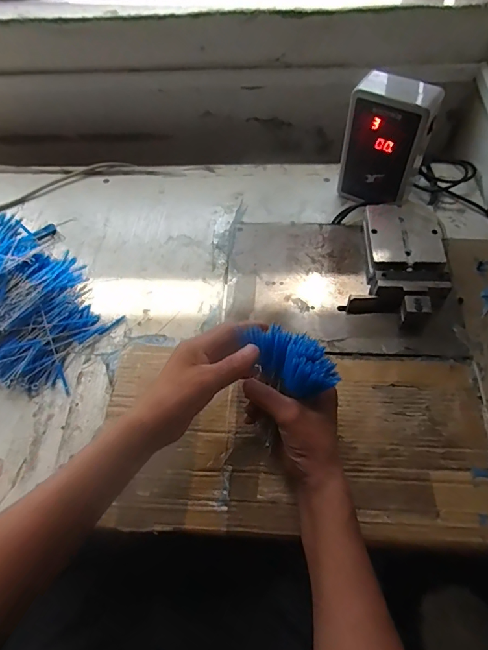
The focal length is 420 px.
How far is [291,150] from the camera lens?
88.7 centimetres

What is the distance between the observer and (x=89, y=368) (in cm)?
56.0

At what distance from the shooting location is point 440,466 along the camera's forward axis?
46.8 centimetres

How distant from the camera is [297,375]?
0.406m

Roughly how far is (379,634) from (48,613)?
0.363 meters

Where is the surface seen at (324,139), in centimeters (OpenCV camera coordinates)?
(16.5, -38.1, 86.6)

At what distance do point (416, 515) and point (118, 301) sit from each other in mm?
465

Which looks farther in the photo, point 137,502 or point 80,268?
point 80,268

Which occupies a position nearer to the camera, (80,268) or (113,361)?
(113,361)

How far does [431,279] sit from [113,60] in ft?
2.132

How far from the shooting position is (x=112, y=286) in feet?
2.069

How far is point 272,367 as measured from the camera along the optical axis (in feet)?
1.449

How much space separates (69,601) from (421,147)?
0.739 metres

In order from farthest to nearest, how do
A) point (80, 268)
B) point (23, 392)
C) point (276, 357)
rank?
point (80, 268) → point (23, 392) → point (276, 357)

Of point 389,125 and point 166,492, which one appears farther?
point 389,125

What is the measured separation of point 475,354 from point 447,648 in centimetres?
66.9

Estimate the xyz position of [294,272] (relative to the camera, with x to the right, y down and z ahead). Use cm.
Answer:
(7.3, -7.7, 61.6)

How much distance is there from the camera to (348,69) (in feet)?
2.416

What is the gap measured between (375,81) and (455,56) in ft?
0.777

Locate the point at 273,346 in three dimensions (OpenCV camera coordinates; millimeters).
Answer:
(30, 22, 434)

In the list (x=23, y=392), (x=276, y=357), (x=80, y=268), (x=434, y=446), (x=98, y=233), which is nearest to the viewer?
(x=276, y=357)

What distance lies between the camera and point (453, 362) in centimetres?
53.0

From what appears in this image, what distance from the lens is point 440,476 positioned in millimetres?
461
